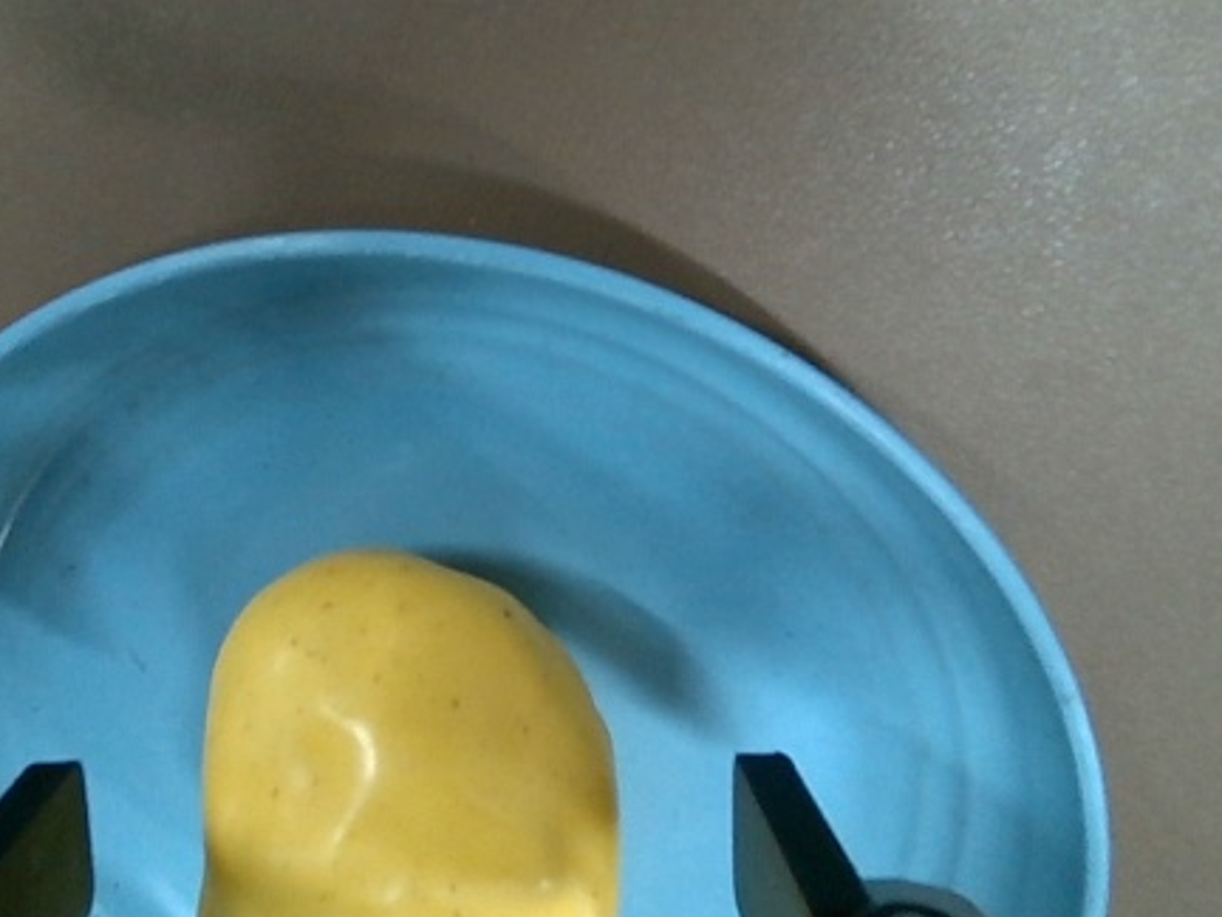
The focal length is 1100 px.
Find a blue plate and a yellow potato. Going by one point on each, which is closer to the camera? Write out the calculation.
Blue plate: at (756, 570), depth ≈ 16.0 cm
Yellow potato: at (405, 759), depth ≈ 13.4 cm
Compare the depths: 13.4 < 16.0
Closer to the camera: yellow potato
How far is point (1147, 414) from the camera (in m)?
0.15
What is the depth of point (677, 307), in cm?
13.7
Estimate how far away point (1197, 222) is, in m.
0.14
